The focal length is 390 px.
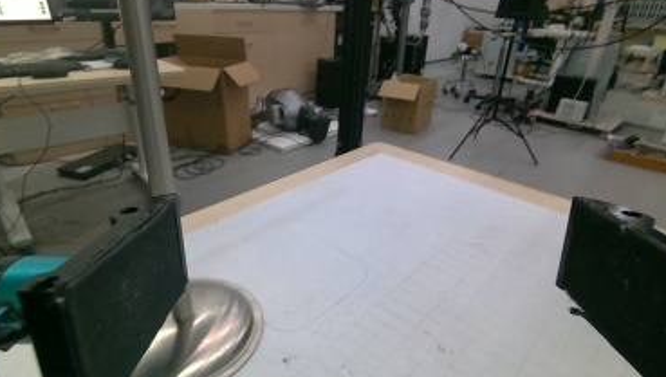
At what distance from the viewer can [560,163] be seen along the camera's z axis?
2692 mm

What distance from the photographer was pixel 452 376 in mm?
342

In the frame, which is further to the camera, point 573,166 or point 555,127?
point 555,127

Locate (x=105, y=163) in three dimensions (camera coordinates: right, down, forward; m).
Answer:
(-1.253, -0.139, 2.145)

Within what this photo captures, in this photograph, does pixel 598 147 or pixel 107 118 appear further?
pixel 598 147

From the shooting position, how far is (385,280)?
454 mm

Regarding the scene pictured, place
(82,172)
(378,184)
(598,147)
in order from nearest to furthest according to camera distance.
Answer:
(378,184), (82,172), (598,147)

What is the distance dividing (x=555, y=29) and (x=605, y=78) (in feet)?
2.762

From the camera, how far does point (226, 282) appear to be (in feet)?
1.428

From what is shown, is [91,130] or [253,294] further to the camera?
[91,130]

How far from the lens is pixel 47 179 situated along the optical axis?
79.53 inches

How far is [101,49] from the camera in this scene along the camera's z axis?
67.43 inches

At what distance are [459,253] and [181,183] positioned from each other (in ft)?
6.065

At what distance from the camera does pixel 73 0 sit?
4.942ft

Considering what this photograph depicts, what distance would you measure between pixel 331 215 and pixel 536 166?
2.448m

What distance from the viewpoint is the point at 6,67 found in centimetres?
134.8

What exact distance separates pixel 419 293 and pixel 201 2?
2718 mm

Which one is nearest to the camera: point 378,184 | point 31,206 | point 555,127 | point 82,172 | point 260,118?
point 378,184

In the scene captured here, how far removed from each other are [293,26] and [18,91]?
2393 millimetres

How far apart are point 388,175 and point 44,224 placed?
1.636m

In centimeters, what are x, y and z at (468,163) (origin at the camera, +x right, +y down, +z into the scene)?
(90.2, -16.9, 261.5)

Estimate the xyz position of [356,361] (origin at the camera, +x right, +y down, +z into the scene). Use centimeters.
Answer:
(2.1, 15.6, 35.2)

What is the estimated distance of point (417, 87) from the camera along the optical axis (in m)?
2.879
